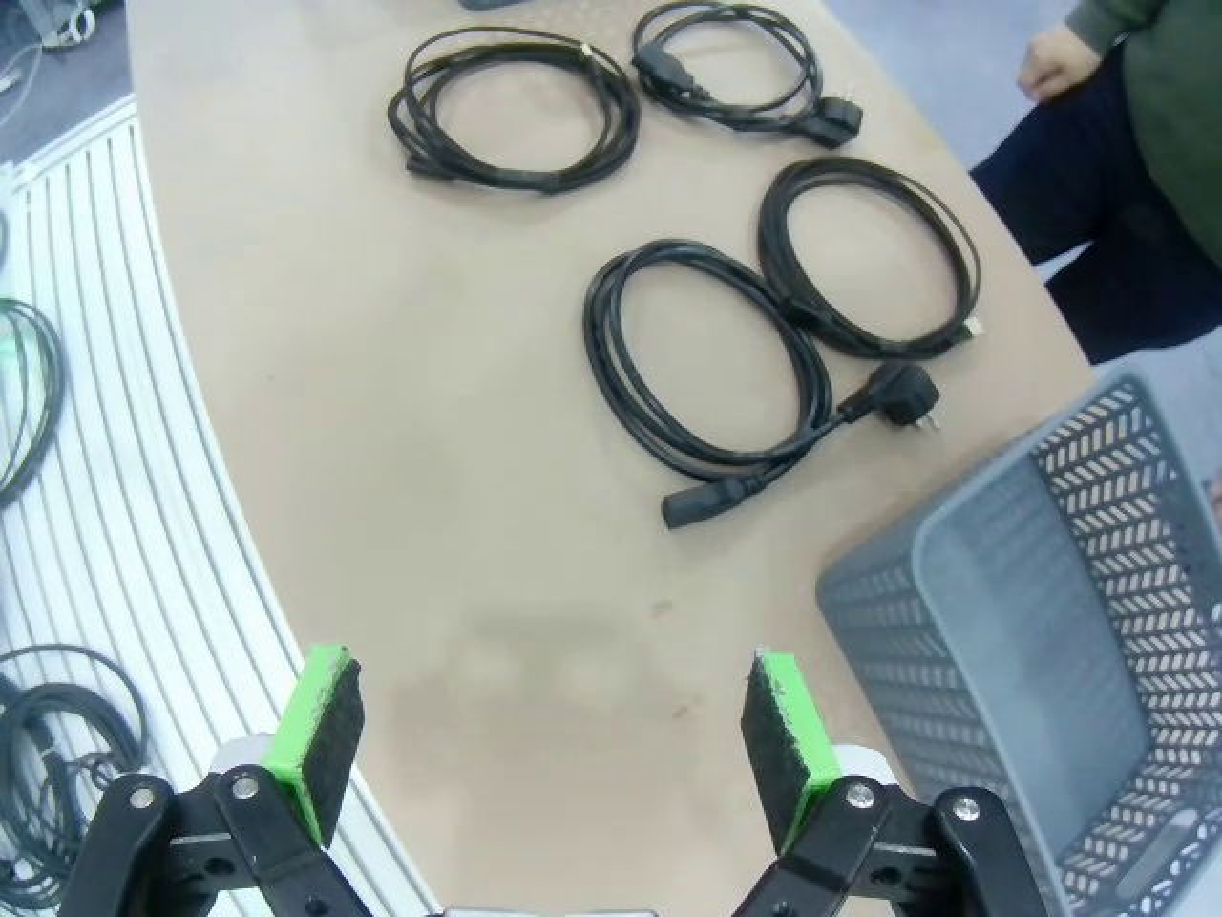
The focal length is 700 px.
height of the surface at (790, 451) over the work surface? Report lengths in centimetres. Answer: 1.7 centimeters.
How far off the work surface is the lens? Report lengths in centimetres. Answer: 38.2 centimeters.
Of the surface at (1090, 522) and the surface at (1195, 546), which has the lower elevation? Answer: The surface at (1090, 522).
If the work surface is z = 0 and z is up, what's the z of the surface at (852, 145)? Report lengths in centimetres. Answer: 0.0 centimeters.
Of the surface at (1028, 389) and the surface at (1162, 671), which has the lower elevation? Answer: The surface at (1028, 389).
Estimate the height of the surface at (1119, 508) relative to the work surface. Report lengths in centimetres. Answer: 6.0 centimeters.
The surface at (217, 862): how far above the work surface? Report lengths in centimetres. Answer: 29.0 centimeters.
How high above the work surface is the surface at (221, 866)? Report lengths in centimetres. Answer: 29.0 centimeters.
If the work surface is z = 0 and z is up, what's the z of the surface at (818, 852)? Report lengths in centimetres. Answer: 30.4 centimeters.
